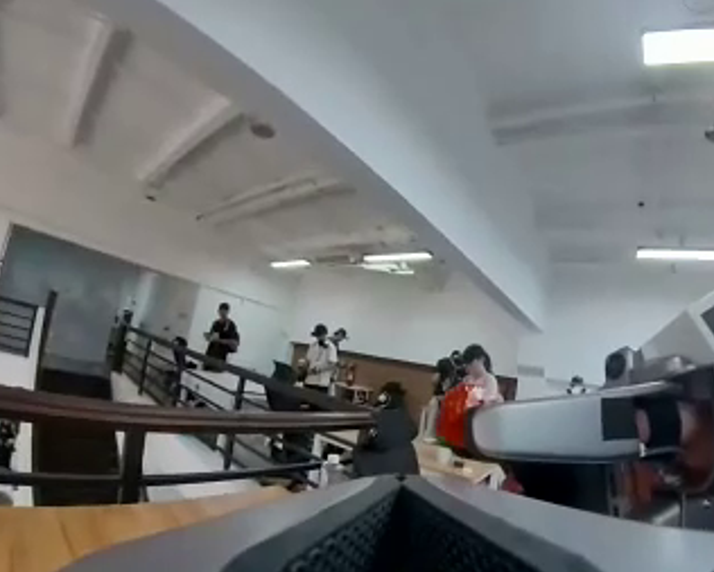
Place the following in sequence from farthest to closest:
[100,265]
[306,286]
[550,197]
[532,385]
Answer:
[306,286]
[100,265]
[532,385]
[550,197]

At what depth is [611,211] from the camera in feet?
9.641

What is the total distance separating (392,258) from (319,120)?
3.465 m

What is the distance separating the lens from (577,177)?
2731 mm

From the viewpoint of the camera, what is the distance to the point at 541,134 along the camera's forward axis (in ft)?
7.762

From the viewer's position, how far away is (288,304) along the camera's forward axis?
6.779m

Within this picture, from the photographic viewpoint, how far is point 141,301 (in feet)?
18.069

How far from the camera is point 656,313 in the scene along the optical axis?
317.4cm

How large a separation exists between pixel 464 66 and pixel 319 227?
3.557 meters

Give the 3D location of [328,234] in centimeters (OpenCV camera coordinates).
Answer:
(-46.4, -84.5, 556.6)

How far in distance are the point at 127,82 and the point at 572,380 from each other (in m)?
6.010

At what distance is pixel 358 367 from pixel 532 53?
514.4 cm

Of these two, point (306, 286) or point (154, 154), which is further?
point (306, 286)

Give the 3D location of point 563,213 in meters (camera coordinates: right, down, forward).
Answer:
(2.205, -0.820, 3.257)

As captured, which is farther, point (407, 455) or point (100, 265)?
point (100, 265)

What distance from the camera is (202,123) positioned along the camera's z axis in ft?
11.756

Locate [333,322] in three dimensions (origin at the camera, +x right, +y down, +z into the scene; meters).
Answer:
(-0.432, 0.646, 6.114)

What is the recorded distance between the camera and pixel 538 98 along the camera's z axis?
2.185m

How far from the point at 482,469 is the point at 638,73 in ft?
8.951

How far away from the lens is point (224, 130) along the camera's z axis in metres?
3.658

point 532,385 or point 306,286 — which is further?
point 306,286

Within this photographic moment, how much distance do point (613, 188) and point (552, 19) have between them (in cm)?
178.6

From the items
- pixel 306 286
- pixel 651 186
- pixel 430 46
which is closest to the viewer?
pixel 430 46
